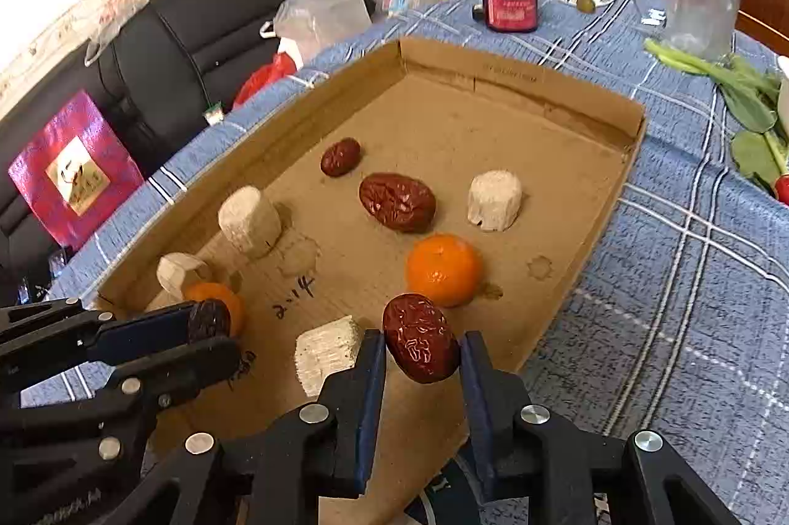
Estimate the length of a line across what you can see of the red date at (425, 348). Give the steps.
True size ≈ 3.3 cm
Edges: (395, 296), (444, 380)
Size in pixels = √((444 - 395)² + (380 - 296)²) = 97 px
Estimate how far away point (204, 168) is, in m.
0.262
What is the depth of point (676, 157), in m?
0.206
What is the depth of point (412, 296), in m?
0.131
